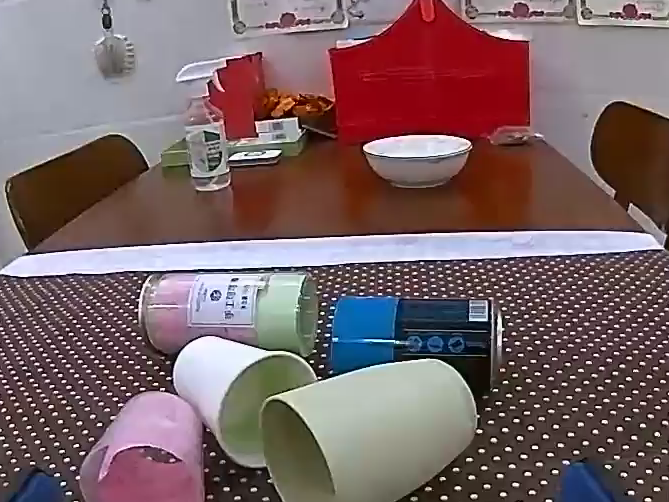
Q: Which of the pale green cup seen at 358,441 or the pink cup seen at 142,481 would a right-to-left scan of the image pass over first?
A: the pale green cup
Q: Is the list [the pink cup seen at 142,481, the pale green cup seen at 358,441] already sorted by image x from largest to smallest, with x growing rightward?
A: no
